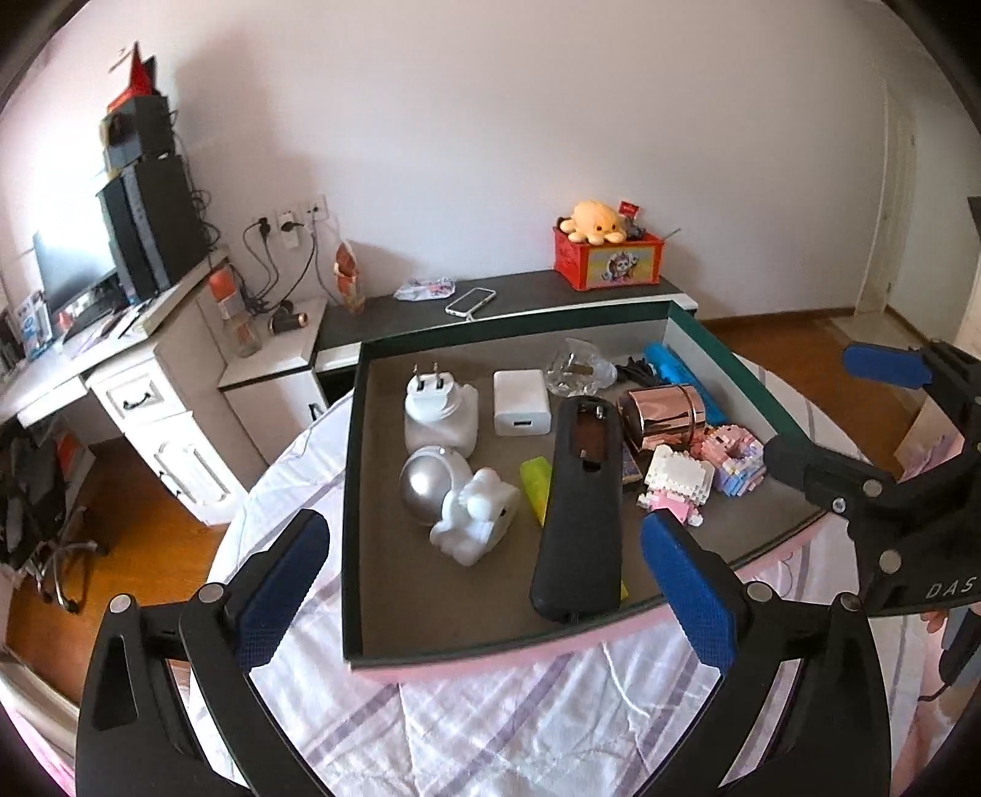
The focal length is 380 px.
- Given the white astronaut toy at column 454, row 502 and the rose-gold can at column 664, row 414, return the one closer to the camera.
A: the rose-gold can
B: the white astronaut toy
- B
- 7 cm: is the white charger at column 522, row 402 wider than that?
A: Yes
B: No
- B
- Between the white plug adapter at column 439, row 411 and the green-rimmed box at column 352, row 490, what's closest to the camera?
A: the white plug adapter
B: the green-rimmed box
- B
